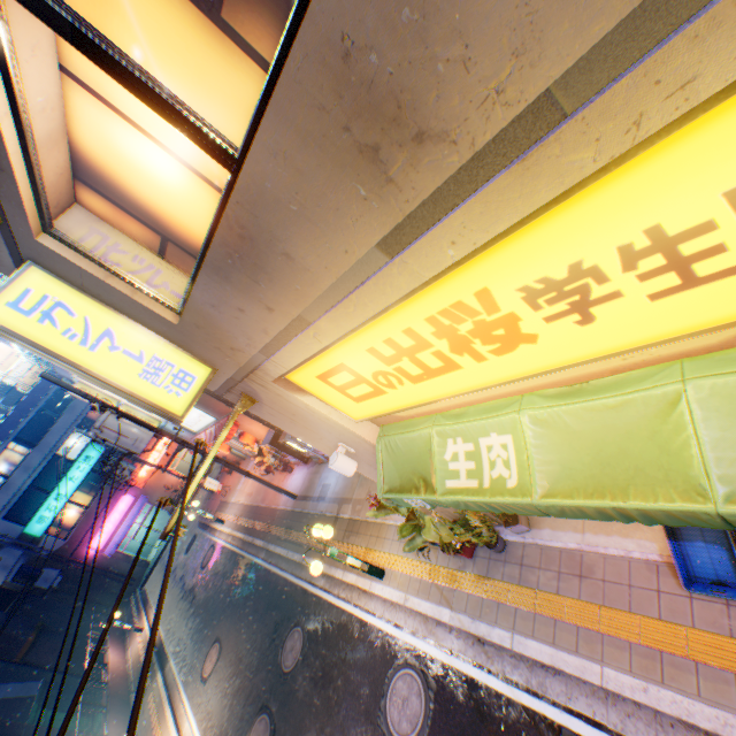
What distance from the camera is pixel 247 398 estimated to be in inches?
234

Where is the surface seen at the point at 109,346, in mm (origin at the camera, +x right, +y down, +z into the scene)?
(-3346, -276, 4770)

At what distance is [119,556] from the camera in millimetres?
31750

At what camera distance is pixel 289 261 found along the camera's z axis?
2922 millimetres

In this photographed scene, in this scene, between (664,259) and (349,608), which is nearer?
(664,259)

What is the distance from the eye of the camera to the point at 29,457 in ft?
98.4

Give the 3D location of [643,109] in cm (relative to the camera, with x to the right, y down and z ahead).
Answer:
(109, -102, 146)

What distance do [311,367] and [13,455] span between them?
38526 mm

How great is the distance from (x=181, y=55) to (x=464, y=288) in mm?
2515

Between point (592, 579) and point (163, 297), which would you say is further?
point (592, 579)

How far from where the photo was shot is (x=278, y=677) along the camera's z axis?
10422mm

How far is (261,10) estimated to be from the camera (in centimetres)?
214

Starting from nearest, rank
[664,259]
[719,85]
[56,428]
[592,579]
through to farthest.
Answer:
1. [719,85]
2. [664,259]
3. [592,579]
4. [56,428]

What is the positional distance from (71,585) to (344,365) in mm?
40224

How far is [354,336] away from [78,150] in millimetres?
3226

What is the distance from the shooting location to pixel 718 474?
7.97 ft

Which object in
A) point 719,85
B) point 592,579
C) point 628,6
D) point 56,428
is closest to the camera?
point 628,6

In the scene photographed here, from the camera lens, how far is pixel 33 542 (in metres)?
28.9

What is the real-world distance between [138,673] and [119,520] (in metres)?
16.4

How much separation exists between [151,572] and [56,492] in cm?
1012

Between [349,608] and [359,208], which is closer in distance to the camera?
[359,208]

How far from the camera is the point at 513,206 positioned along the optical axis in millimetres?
1949

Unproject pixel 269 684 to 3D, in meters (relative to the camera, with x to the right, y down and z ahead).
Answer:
(-2.83, 9.11, 10.58)
